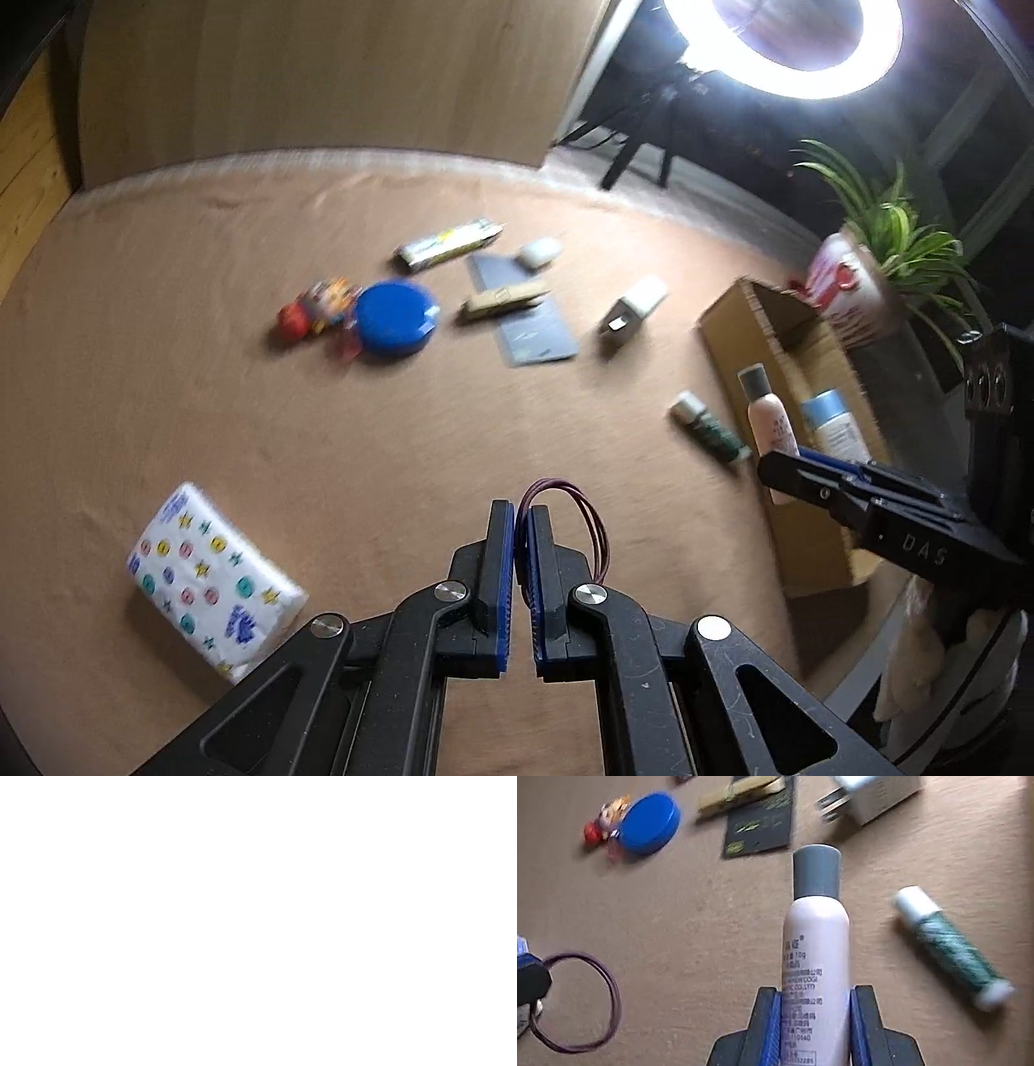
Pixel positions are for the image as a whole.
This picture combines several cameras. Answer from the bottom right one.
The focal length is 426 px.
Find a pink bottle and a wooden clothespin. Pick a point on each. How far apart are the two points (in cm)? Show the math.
Pink bottle: pixel (816, 984), depth ≈ 11.0 cm
Wooden clothespin: pixel (744, 791), depth ≈ 27.3 cm
Difference across the image ≈ 10.1 cm
Depth difference = 27.3 - 11.0 = 16.3 cm
Distance = sqrt(difference across the image^2 + depth difference^2) = sqrt(10.1^2 + 16.3^2) = 19.2 cm
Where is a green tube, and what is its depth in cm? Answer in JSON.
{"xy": [952, 949], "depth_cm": 18.3}
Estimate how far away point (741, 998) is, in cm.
21.8
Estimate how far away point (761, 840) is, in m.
0.26
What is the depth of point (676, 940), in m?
0.25
